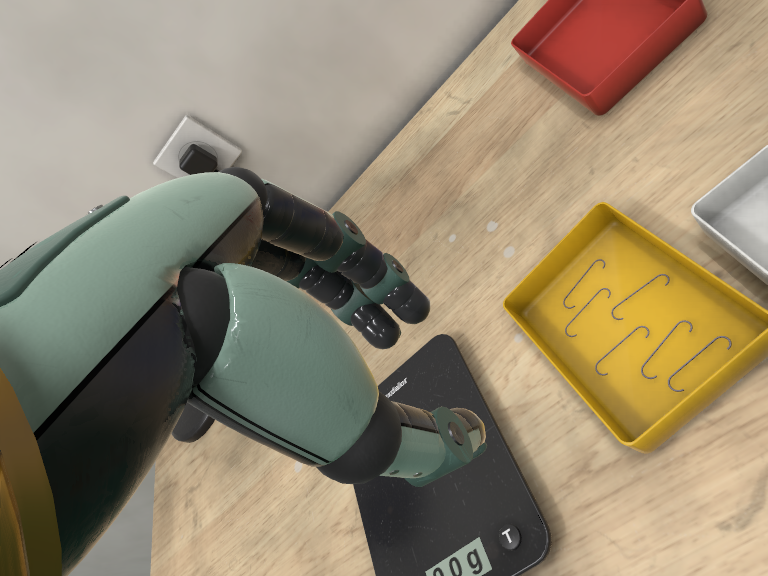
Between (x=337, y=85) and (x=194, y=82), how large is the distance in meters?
0.181

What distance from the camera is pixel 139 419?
0.199 ft

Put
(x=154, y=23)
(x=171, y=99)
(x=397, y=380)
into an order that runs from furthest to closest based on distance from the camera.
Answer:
(x=171, y=99) > (x=154, y=23) > (x=397, y=380)

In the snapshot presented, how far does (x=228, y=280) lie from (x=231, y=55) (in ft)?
2.076

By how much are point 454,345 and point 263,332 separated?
0.424 metres

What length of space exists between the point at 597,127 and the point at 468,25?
0.932 feet

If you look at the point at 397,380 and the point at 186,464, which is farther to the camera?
the point at 186,464

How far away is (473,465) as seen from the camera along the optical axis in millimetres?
425

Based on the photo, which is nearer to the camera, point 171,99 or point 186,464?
point 171,99

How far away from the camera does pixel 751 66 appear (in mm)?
408

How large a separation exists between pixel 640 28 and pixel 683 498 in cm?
42.7

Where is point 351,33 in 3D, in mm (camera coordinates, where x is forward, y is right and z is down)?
(643, -41, -322)

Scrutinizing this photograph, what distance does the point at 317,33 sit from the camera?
0.632 meters

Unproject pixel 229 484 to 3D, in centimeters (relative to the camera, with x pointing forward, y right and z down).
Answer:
(69.8, -21.2, 27.0)

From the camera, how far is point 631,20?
0.508 m

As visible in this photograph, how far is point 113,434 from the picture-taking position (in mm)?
58

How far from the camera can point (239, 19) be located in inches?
23.54

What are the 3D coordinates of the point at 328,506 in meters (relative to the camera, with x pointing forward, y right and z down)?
(0.550, -0.060, 0.236)

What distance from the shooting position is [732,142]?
395 millimetres

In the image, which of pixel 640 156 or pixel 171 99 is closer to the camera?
pixel 640 156

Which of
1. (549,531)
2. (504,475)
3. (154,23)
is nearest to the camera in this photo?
(549,531)

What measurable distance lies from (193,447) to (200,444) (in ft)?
0.070

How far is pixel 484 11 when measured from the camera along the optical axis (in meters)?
0.670
